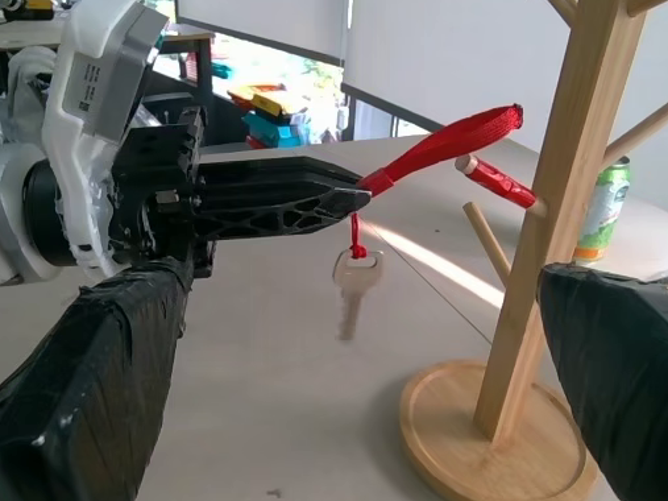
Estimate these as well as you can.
When you look at this photo, can you tell me which of the two, point x=655, y=459 or point x=509, y=301, is positioned farther away from the camera that took it?
Answer: Point x=509, y=301.
distance from camera to point x=111, y=422? Use inches.
Answer: 2.6 inches.
How far away from the viewer does point x=572, y=9 sit? Use inches.
Answer: 9.0 inches.
